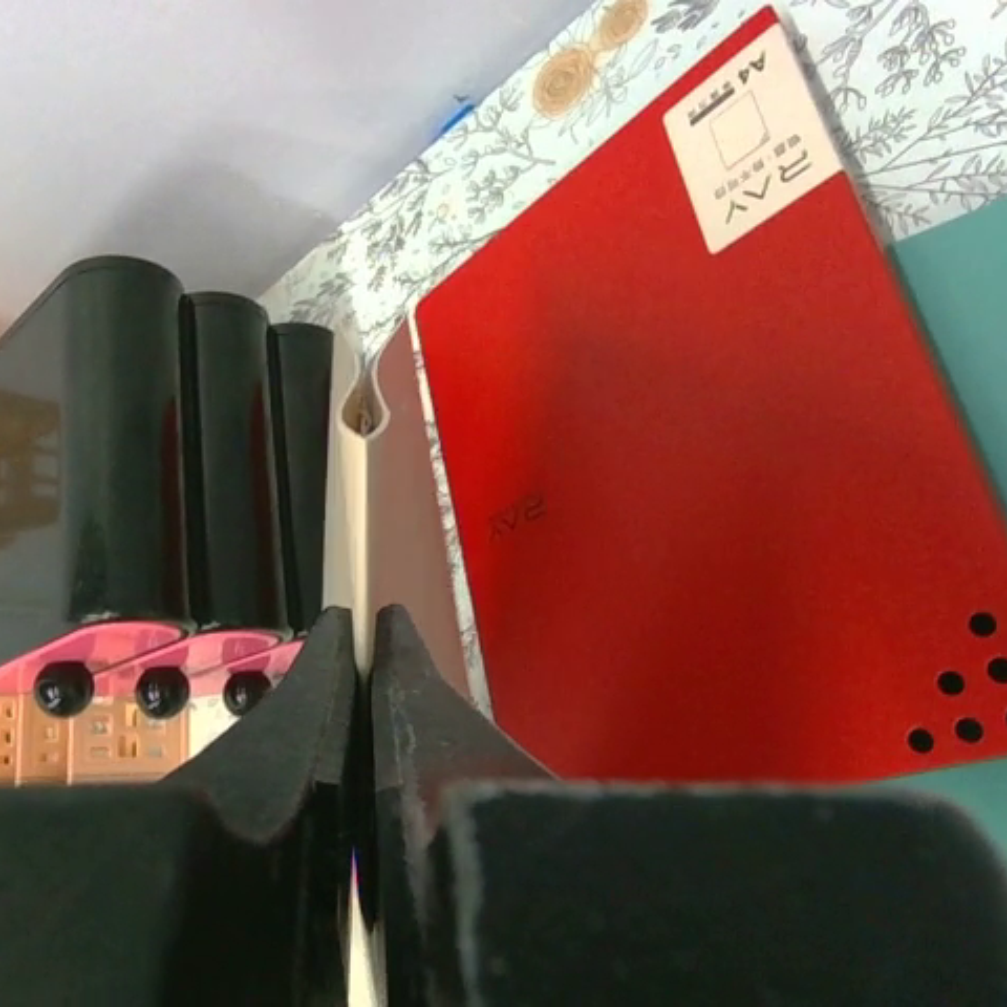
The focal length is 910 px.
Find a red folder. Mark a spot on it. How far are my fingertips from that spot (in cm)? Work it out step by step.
Where the fingertips would meet: at (366, 626), depth ≈ 14.9 cm
Red folder: at (760, 613), depth ≈ 34.3 cm
Forward = object depth − fingertip depth = 34.3 − 14.9 = 19.4 cm
Right of the fingertips ≈ 14.8 cm
Down from the fingertips ≈ 2.0 cm
Total distance = √(forward² + right² + down²) = √(19.4² + 14.8² + 2.0²) = 24.5 cm
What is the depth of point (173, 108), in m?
0.508
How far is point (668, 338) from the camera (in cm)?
39.3
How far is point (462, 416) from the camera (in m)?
0.492
